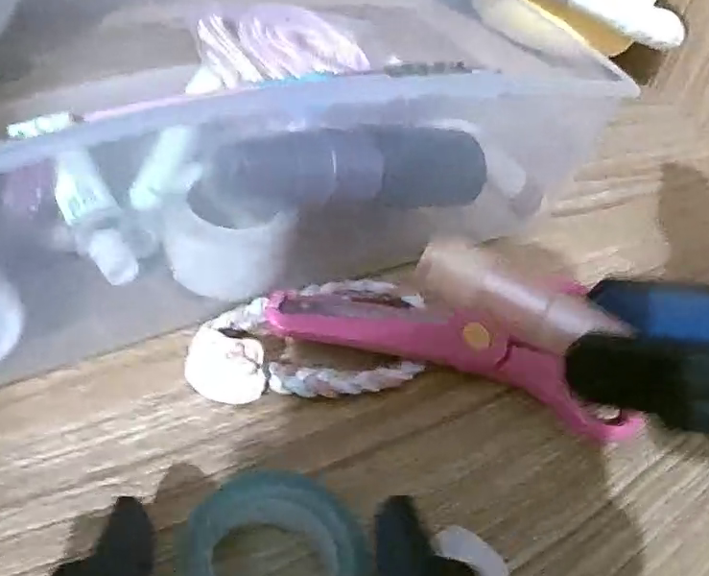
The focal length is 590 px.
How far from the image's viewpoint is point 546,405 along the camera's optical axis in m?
0.176

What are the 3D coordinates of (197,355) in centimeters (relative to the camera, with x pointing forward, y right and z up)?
(14.9, -4.1, -1.7)

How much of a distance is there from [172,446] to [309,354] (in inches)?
1.88

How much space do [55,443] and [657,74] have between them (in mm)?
468

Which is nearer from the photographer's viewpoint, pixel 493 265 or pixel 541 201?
pixel 493 265

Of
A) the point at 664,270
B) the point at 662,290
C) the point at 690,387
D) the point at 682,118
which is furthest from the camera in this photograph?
the point at 682,118

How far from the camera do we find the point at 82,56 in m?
0.227

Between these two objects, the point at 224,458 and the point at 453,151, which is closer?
the point at 224,458

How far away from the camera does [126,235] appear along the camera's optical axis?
12.1 centimetres

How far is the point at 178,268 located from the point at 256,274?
0.026 metres

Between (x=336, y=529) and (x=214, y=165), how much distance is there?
0.082m

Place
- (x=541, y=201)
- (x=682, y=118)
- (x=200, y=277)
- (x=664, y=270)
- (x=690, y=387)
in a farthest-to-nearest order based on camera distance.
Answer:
(x=682, y=118), (x=664, y=270), (x=541, y=201), (x=200, y=277), (x=690, y=387)

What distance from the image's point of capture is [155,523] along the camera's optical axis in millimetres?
124

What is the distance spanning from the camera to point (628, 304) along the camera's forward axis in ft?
0.436

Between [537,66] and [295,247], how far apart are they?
131 mm

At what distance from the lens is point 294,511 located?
12.2 cm

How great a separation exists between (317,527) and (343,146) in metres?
0.088

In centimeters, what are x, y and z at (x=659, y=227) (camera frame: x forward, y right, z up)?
(26.9, 15.5, 3.4)

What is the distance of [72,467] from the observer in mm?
128

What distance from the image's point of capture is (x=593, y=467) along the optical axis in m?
0.166

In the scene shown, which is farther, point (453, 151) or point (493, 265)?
point (453, 151)

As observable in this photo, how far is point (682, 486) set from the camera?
0.169 m

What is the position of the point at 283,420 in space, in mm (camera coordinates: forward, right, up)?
(151, -18, -35)
